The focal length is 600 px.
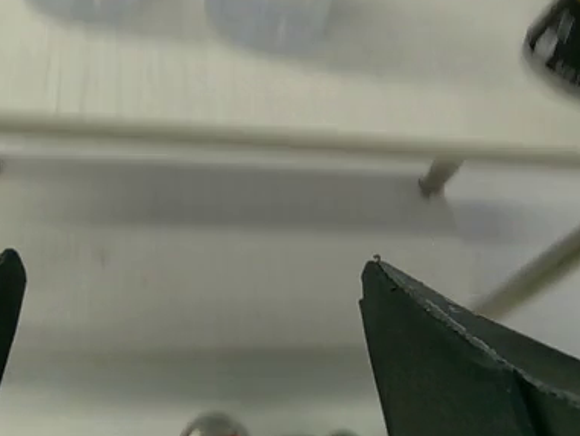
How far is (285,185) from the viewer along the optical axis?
0.622 metres

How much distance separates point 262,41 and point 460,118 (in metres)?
0.109

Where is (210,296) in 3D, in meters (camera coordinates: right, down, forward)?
(-0.071, 0.070, 0.529)

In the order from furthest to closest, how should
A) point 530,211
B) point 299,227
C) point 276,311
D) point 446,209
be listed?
point 530,211 → point 446,209 → point 299,227 → point 276,311

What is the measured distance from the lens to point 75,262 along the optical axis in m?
0.504

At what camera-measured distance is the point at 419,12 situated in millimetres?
359

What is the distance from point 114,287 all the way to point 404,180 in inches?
13.36

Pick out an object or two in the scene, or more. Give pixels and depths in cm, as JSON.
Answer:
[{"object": "shelf", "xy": [186, 60], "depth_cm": 28.1}]

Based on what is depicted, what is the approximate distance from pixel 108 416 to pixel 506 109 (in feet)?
1.311

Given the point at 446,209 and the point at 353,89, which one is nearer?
the point at 353,89

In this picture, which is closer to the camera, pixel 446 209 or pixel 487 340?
pixel 487 340

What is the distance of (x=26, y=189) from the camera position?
52.6 centimetres

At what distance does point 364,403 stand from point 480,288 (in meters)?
0.211

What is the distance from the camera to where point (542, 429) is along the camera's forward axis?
73mm

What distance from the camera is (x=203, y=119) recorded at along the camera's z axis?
264mm

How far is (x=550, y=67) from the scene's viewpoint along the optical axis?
0.344m

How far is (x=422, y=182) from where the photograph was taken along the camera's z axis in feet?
2.192

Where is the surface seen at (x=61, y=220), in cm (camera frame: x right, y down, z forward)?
(-20.7, 0.2, 52.1)
